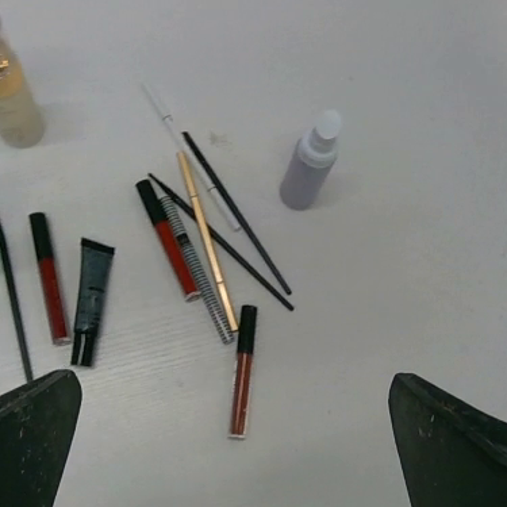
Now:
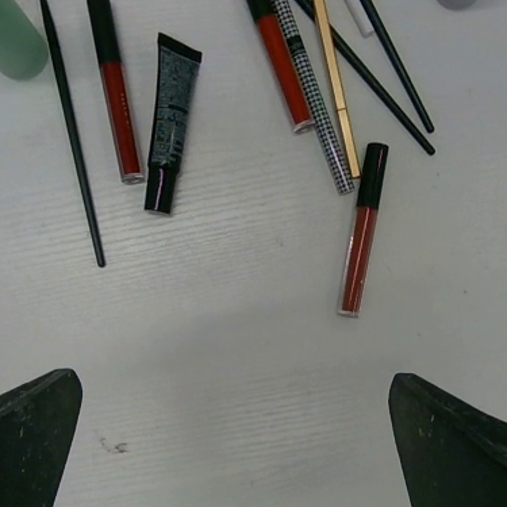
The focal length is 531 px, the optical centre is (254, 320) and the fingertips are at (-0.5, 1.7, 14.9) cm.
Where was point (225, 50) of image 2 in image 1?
[131, 246]
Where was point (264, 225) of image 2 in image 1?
[166, 371]
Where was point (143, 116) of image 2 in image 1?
[70, 296]
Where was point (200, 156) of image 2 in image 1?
[114, 322]
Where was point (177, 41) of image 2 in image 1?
[96, 242]
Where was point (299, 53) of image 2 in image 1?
[186, 245]
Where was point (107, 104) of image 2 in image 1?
[42, 288]
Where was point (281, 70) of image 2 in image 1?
[174, 258]
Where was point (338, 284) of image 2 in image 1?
[227, 414]
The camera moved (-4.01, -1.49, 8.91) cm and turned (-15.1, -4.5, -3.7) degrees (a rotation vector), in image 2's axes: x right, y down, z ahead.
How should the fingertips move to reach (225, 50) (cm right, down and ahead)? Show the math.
In image 1: (131, 246)
Lens distortion: small
Corrected for the turn = (131, 246) rotated by (15.1, 4.5, 3.7) degrees = (177, 89)
Parallax in x = 177 − 225 = -48 px
Pixels from centre = 177 − 254 = -77 px
Depth = (focal length × move right − pixels from centre × move ahead) ÷ parallax = (531 × (-4.01) − (-77) × 8.91) ÷ (-48) = (-2129.31 − (-686.07)) ÷ (-48) = -1443.24 ÷ (-48) = 30.1 cm
Right of the camera ≈ -1.7 cm
Down from the camera ≈ -15.5 cm
From the fingertips = (right, down, depth) − fingertips = (-1.7, -15.5, 30.1) − (-0.5, 1.7, 14.9) = (-1.2, -17.2, 15.2) cm
Between the fingers? no
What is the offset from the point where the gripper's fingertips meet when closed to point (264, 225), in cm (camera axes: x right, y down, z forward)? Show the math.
In image 1: (166, 371)
Lens distortion: small
Corrected for the turn = (166, 371) rotated by (15.1, 4.5, 3.7) degrees = (209, 226)
Parallax in x = 209 − 264 = -55 px
Pixels from centre = 209 − 254 = -45 px
Depth = (focal length × move right − pixels from centre × move ahead) ÷ parallax = (531 × (-4.01) − (-45) × 8.91) ÷ (-55) = (-2129.31 − (-400.95)) ÷ (-55) = -1728.36 ÷ (-55) = 31.4 cm
Right of the camera = (x − centre x) × depth ÷ focal length = (264 − 254) × 31.4 ÷ 531 = 0.6 cm
Down from the camera = (y − centre y) × depth ÷ focal length = (225 − 320) × 31.4 ÷ 531 = -5.6 cm
From the fingertips = (right, down, depth) − fingertips = (0.6, -5.6, 31.4) − (-0.5, 1.7, 14.9) = (1.1, -7.3, 16.5) cm
Between the fingers? no
